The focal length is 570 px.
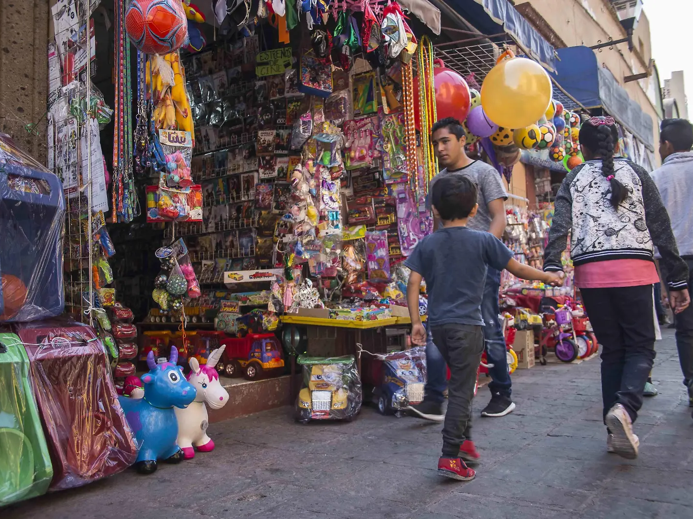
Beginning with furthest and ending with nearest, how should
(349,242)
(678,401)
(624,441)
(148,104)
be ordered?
(349,242)
(678,401)
(148,104)
(624,441)

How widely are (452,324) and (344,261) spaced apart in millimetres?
2991

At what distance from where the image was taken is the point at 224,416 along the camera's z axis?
4.29 metres

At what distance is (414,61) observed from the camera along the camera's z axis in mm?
6350

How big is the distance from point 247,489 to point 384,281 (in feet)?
12.0

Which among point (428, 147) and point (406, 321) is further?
point (428, 147)

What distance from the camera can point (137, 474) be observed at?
3.08 m

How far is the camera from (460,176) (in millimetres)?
3080

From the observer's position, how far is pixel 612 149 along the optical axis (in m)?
3.43

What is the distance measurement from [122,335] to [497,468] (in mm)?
2356

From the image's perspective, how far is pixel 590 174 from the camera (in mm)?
3432

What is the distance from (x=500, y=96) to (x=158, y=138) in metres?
3.28

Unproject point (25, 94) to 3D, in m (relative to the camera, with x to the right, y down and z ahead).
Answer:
(-1.98, -1.02, 3.48)

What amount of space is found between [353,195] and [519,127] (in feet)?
6.29

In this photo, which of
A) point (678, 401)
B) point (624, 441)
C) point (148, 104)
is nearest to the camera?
point (624, 441)

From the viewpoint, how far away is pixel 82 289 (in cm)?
351

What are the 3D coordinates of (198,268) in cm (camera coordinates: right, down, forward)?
(-167, 10, 641)

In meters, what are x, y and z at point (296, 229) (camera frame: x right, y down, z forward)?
(-0.47, -0.28, 5.34)

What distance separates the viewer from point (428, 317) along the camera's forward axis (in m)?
3.08

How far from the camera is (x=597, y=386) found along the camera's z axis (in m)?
5.36

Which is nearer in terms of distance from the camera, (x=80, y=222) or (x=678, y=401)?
(x=80, y=222)

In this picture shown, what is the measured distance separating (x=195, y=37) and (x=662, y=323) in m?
11.5
